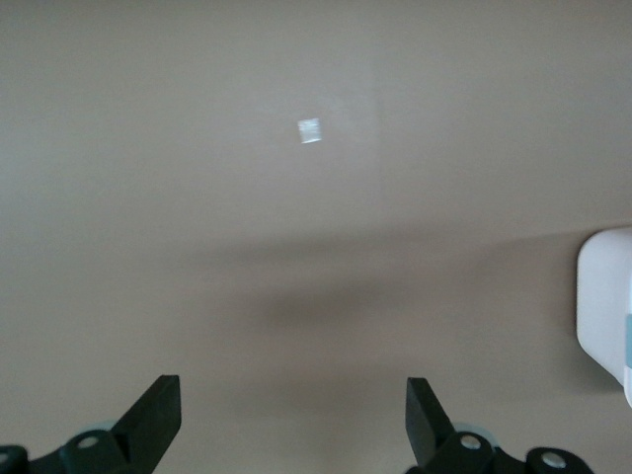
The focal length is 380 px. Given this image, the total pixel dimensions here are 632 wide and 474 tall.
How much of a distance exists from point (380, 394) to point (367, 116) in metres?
0.41

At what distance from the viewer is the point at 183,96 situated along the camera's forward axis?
0.50 metres

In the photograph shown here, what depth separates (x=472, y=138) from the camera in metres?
0.51

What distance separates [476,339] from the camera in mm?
565

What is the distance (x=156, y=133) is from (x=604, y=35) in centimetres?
59.2

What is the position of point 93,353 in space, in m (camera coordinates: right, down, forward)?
(-0.343, 0.170, 0.576)

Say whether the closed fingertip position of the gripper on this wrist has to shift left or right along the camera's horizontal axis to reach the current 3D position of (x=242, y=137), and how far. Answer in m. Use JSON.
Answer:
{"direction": "left", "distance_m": 0.092}

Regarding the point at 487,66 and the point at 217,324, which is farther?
the point at 217,324

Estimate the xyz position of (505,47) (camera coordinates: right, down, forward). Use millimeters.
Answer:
(238, -248, 485)

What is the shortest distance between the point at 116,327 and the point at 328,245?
34.0 centimetres

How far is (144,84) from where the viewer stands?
49.8cm

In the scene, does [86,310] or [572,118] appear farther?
[86,310]

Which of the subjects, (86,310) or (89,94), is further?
(86,310)

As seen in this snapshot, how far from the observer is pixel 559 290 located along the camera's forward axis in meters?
0.55

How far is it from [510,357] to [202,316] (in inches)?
18.21

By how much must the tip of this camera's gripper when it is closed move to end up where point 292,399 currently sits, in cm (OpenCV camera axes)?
(-3.0, 18.2, 42.4)

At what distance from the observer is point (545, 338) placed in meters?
0.56

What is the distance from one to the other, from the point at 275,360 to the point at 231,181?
0.27m

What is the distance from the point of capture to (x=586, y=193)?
52.1 centimetres

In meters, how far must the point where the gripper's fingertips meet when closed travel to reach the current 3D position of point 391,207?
0.40

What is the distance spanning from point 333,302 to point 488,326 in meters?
0.23

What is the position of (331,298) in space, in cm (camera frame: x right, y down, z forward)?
(1.8, 8.3, 55.5)

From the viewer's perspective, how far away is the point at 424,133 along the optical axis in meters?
0.51

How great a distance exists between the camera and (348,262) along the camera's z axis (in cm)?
54.4

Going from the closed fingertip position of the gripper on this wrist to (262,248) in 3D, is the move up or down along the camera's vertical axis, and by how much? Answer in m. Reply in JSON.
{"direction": "up", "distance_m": 0.052}
